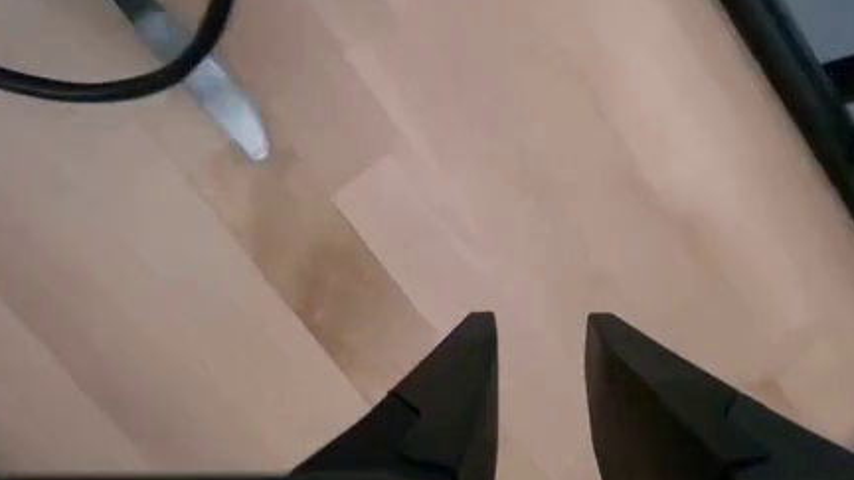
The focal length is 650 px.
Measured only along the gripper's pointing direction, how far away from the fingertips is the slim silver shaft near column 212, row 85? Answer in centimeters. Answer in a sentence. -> In the gripper's forward direction, the gap from the tips to the slim silver shaft near column 212, row 85 measures 21.1 centimeters.
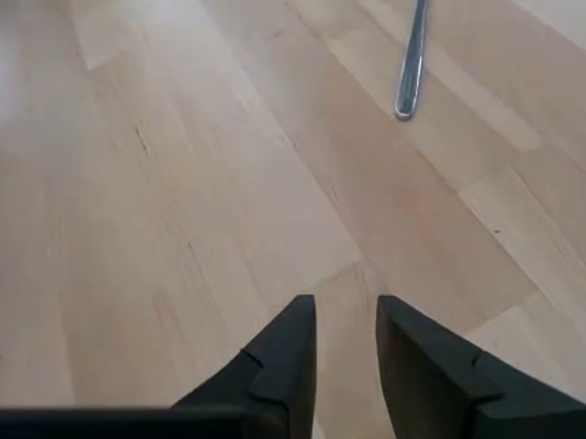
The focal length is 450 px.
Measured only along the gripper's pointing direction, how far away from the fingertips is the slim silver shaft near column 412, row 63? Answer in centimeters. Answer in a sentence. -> In the gripper's forward direction, the gap from the tips to the slim silver shaft near column 412, row 63 measures 15.9 centimeters.
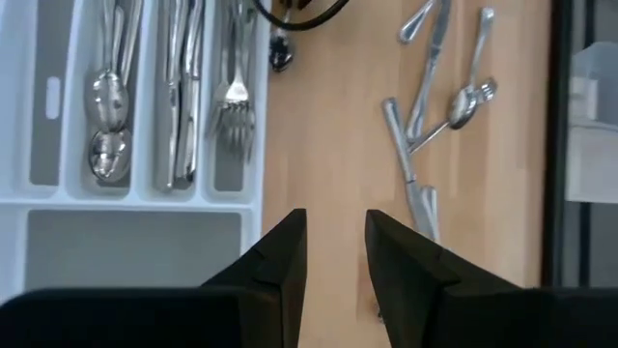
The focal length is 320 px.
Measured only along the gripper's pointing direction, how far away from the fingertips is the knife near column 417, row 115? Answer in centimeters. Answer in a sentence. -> In the gripper's forward direction, the gap from the tips to the knife near column 417, row 115 measures 31.7 centimeters.
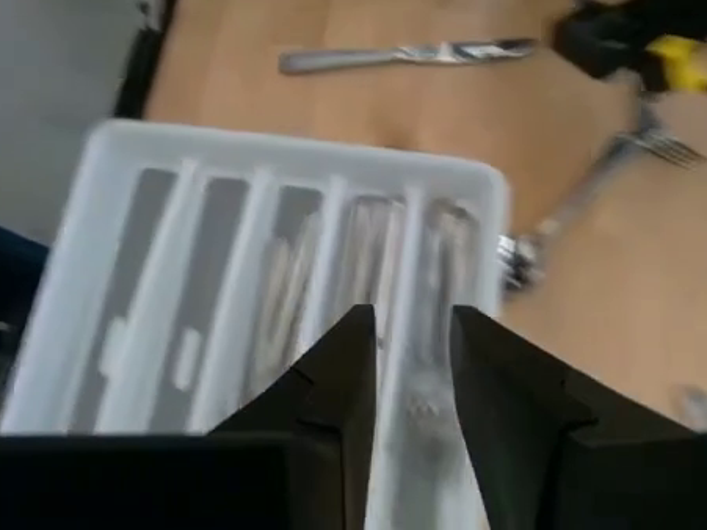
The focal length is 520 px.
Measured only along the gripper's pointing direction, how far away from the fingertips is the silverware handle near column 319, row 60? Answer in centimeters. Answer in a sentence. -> In the gripper's forward direction, the gap from the tips to the silverware handle near column 319, row 60 measures 36.9 centimeters.
